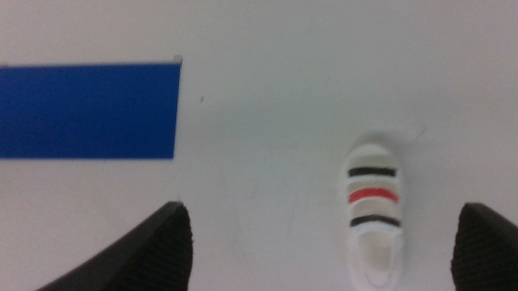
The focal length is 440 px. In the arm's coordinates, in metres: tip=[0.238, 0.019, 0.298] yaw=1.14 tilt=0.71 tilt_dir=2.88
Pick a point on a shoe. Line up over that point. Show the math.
Shoe: at (374, 210)
Going straight down, the gripper lands at: (353, 265)
Error right in the picture ≈ 0.021 m
Error up in the picture ≈ 0.043 m
Picture right, in the arm's axes = (cos(yaw), sin(yaw)) = (cos(1.14), sin(1.14)) = (0.418, 0.909)
Picture up, in the arm's axes = (-sin(yaw), cos(yaw)) = (-0.909, 0.418)
Move = error right · picture right + error up · picture up = 0.021 · (0.418, 0.909) + 0.043 · (-0.909, 0.418) = (-0.030, 0.037) m
Goal = tip + move = (0.238, 0.019) + (-0.030, 0.037) = (0.208, 0.056) m
Length of the move = √((-0.030)² + 0.037²) = 0.048 m
Already lined up (within 0.02 m)? 0.048 ≥ 0.02, so no
